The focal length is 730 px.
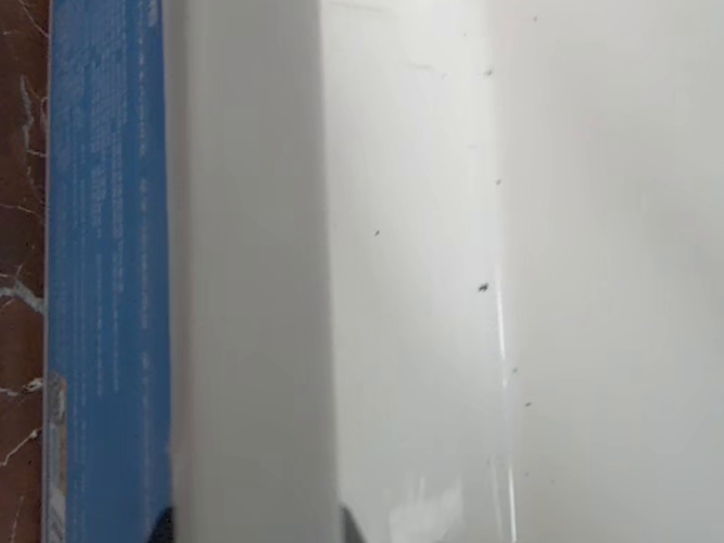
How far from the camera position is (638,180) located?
0.274m

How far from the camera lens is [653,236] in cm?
27.2

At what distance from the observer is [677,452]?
0.268 meters

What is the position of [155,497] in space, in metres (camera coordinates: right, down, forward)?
(-0.029, 0.028, 0.104)

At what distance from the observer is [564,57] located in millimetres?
280

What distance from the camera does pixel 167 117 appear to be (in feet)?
0.217

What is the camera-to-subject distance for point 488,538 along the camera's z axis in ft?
0.909

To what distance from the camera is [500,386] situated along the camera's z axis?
0.296 metres

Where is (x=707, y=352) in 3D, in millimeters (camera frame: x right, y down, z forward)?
(110, 21, 268)

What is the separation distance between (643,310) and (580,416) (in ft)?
0.134

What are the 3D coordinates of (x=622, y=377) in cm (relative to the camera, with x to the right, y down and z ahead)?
(8.5, 3.0, 27.4)

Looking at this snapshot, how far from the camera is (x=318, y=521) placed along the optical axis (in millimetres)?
71

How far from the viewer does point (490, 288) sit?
0.292m
